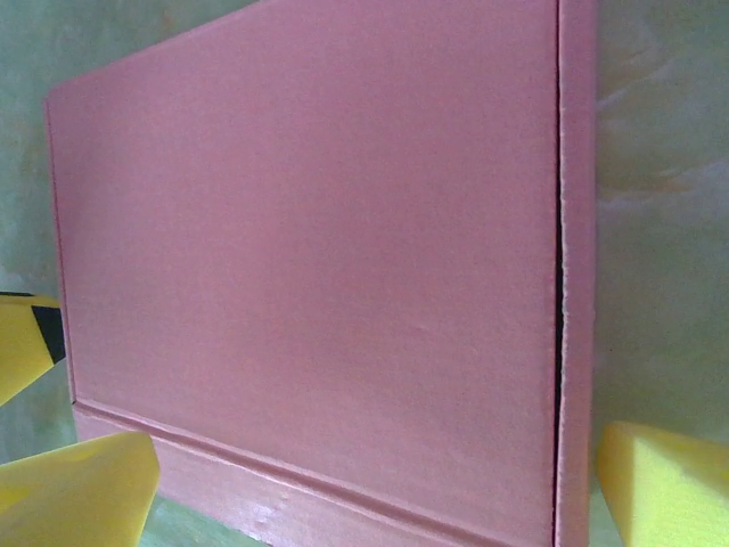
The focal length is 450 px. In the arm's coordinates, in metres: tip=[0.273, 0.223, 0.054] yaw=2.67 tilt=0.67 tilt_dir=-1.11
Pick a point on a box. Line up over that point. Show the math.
Box: at (325, 202)
Spot straight below the gripper: (402, 429)
Offset right in the picture ≈ -0.020 m
Offset up in the picture ≈ 0.054 m
Picture right, in the arm's axes = (cos(yaw), sin(yaw)) = (cos(2.67), sin(2.67)) = (-0.891, 0.454)
Picture up, in the arm's axes = (-sin(yaw), cos(yaw)) = (-0.454, -0.891)
Move = offset right * picture right + offset up * picture up = -0.020 * (-0.891, 0.454) + 0.054 * (-0.454, -0.891) = (-0.007, -0.057) m
New position = tip + move = (0.273, 0.223) + (-0.007, -0.057) = (0.266, 0.166) m
Distance to move = sqrt((-0.007)^2 + (-0.057)^2) = 0.057 m
Lined up before moving (within 0.02 m)? 0.057 >= 0.02, so no
